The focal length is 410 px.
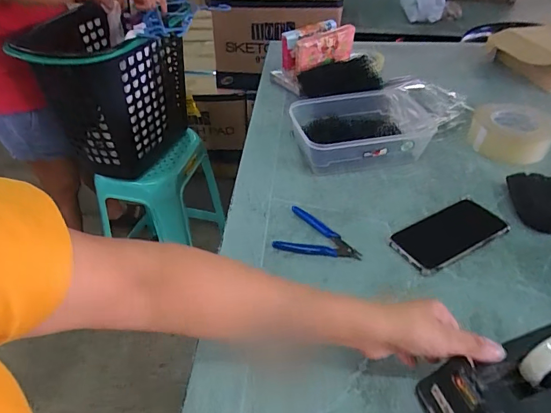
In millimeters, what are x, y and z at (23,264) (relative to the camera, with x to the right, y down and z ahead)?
(-142, 33, 218)

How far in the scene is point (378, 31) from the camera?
5.755 ft

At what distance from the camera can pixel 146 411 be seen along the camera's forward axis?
126.0 centimetres

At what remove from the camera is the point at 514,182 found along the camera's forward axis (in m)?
0.70

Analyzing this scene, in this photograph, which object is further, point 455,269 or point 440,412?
point 455,269

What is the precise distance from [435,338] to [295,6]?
1.52 metres

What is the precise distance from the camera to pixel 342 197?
70.2 centimetres

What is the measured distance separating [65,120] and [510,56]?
120.3 centimetres

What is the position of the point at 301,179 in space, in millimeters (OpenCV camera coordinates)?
(45, -49, 742)

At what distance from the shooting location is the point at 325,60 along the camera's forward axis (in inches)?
38.87

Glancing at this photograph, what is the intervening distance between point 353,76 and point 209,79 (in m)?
1.09

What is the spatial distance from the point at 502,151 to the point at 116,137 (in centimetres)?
90.6

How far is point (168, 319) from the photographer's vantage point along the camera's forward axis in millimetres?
324

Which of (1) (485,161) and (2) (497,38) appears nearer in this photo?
(1) (485,161)

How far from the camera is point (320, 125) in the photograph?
2.635 ft

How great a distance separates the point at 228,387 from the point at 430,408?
20.8 cm

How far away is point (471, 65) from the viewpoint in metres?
1.17

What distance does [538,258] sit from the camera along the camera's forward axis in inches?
24.04

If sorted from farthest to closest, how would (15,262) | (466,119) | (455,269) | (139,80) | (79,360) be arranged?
1. (79,360)
2. (139,80)
3. (466,119)
4. (455,269)
5. (15,262)

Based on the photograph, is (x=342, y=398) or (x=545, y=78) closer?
(x=342, y=398)

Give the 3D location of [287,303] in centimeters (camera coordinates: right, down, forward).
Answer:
(1.0, 8.2, 34.8)

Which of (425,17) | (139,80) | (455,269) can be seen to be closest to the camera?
(455,269)

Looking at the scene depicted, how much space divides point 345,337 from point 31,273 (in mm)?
251
